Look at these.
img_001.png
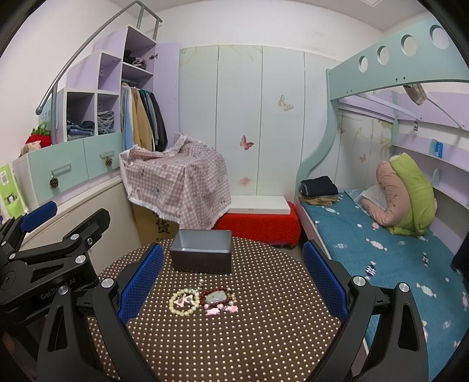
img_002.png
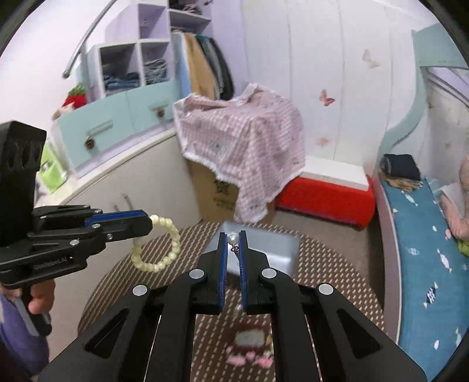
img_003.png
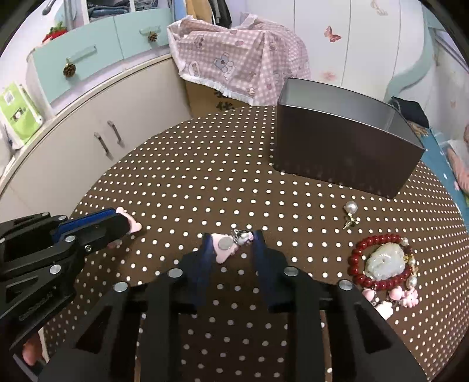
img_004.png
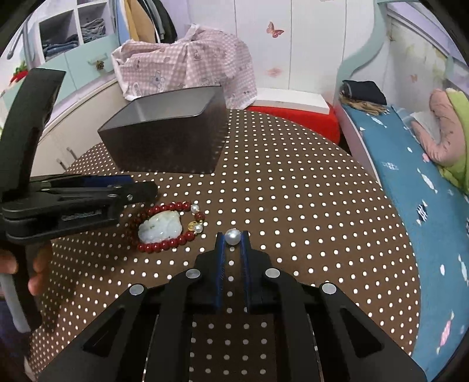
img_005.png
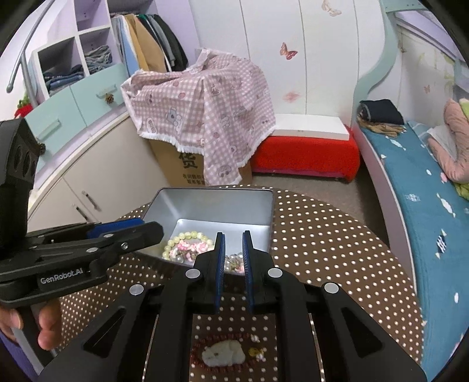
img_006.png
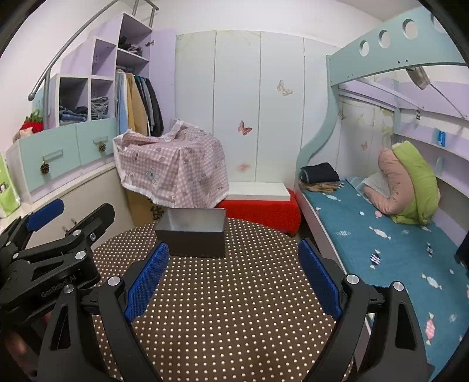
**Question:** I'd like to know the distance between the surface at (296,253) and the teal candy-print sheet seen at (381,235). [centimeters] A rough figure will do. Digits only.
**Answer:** 88

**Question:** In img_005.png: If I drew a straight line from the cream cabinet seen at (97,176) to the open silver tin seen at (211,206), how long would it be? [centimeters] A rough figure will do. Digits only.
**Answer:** 70

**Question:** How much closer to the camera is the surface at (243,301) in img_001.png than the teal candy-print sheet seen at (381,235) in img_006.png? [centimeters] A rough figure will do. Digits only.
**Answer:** 47

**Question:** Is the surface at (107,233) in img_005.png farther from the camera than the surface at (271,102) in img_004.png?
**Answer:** no

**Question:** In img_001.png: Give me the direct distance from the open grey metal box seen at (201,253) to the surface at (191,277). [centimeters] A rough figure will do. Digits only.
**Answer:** 7

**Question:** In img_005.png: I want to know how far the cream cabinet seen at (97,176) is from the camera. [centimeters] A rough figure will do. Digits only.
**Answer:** 63

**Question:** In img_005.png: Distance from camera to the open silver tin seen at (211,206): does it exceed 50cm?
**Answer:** no

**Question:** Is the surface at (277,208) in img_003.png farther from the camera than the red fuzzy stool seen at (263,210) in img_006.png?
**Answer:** no

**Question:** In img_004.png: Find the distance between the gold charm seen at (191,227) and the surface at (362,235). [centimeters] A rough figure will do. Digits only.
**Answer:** 15

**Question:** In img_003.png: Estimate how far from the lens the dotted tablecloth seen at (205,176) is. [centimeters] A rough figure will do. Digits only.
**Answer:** 17

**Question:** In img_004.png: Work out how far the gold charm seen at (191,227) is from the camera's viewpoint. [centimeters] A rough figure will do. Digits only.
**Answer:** 15

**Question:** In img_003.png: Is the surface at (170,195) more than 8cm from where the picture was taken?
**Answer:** yes

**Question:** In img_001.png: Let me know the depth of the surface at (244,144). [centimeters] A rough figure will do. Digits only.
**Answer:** 160

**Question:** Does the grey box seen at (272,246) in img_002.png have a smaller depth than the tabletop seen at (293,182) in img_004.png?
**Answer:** no

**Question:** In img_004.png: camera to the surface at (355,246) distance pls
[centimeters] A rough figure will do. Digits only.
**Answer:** 12

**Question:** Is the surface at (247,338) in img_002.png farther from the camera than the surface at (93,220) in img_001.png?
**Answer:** yes

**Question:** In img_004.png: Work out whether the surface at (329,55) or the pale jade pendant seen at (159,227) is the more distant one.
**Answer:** surface at (329,55)

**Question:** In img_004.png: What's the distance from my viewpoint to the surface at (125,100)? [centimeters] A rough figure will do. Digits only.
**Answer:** 77

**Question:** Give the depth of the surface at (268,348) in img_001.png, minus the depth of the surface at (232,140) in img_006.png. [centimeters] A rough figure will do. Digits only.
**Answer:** -135

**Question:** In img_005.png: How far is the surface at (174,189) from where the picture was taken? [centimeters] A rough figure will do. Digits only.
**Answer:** 22

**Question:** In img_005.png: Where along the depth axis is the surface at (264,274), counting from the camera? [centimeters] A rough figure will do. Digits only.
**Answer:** 8

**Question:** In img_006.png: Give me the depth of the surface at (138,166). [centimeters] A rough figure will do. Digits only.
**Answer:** 93

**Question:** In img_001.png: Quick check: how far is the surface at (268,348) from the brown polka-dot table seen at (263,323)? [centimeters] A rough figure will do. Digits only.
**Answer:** 6

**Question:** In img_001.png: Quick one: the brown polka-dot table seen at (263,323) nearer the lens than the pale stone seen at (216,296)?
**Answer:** yes

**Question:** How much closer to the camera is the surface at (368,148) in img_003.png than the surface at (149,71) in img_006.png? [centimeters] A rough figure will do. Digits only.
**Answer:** 113

